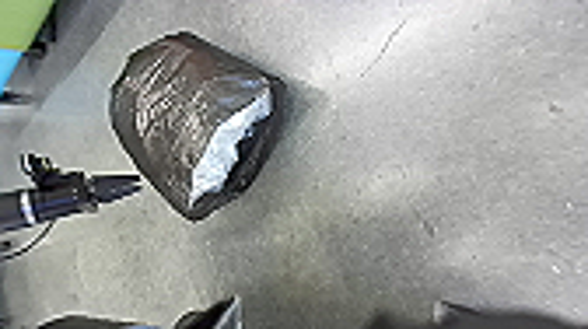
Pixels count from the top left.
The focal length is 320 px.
The bag is roughly 12.3 inches across.
